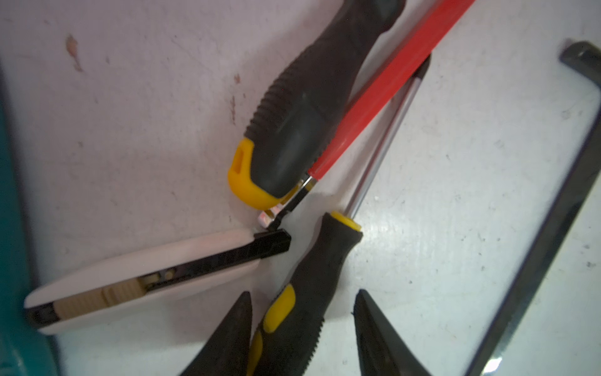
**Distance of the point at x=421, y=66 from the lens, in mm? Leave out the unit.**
88

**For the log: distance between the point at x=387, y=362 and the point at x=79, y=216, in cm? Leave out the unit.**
12.2

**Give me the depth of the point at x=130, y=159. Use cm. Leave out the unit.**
8.3

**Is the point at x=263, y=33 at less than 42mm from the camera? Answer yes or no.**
No.

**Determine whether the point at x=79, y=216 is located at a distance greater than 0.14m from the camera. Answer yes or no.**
No.

